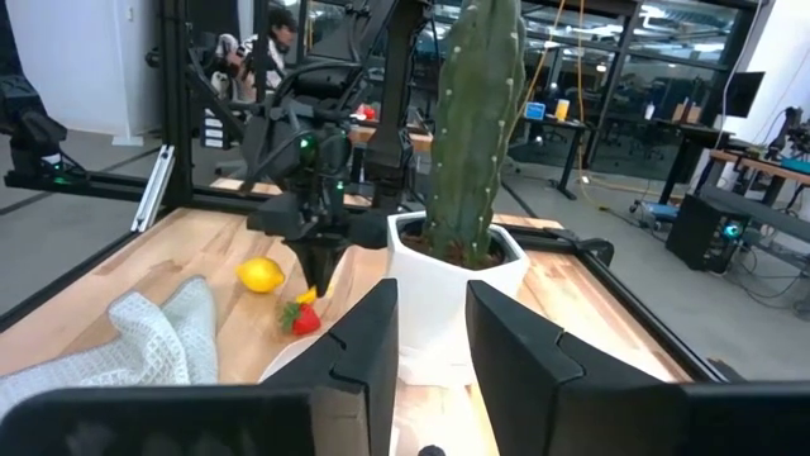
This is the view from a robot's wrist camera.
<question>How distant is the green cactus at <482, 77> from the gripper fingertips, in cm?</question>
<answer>26.4 cm</answer>
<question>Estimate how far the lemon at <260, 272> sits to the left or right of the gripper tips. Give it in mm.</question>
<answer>left 184 mm</answer>
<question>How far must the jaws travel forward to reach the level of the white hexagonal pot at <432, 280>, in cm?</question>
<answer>22.7 cm</answer>
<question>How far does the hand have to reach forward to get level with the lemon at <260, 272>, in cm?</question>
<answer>35.2 cm</answer>
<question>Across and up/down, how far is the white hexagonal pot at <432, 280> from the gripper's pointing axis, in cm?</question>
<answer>right 1.5 cm, down 11.5 cm</answer>
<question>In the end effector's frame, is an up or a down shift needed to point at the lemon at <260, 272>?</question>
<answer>down</answer>
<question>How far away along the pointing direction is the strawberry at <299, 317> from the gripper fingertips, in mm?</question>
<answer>285 mm</answer>
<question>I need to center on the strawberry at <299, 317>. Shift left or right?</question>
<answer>left</answer>
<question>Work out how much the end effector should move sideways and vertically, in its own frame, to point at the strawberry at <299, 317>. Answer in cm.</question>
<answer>left 12.2 cm, down 19.0 cm</answer>
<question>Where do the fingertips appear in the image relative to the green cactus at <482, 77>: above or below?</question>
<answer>below</answer>
